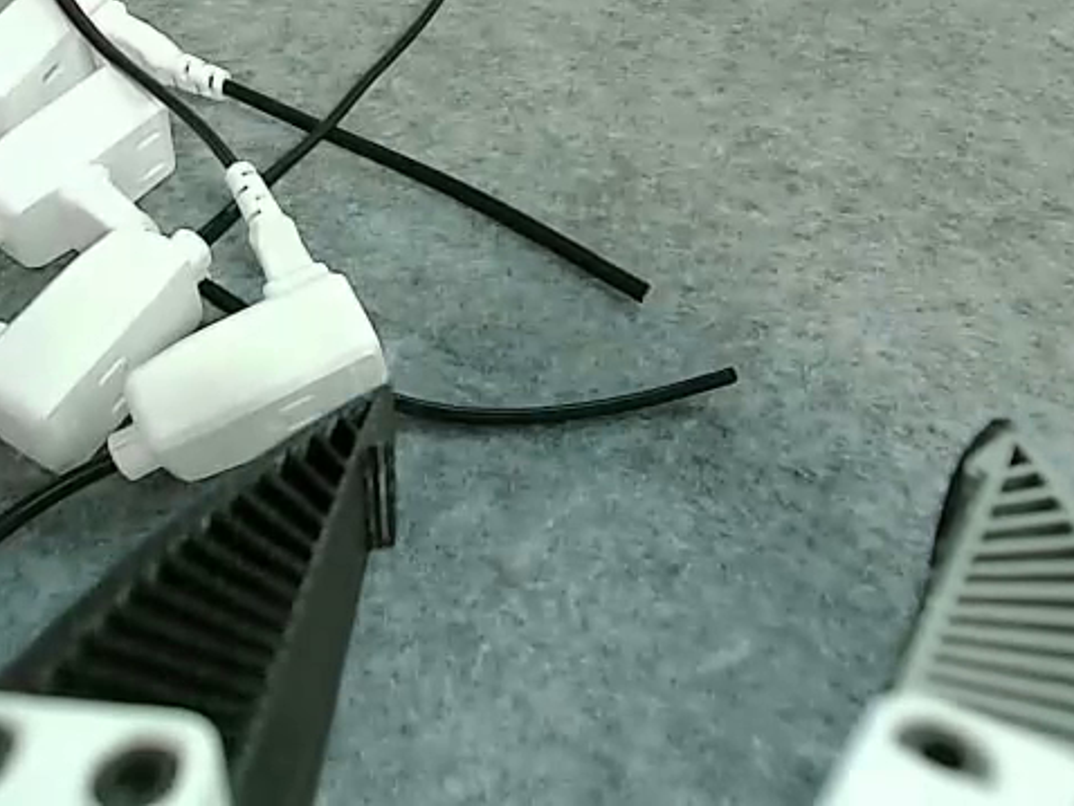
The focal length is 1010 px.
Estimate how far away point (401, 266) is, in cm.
25.2
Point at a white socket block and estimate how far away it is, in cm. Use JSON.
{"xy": [46, 385], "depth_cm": 19.1}
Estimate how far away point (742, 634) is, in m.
0.194
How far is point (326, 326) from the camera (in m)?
0.196
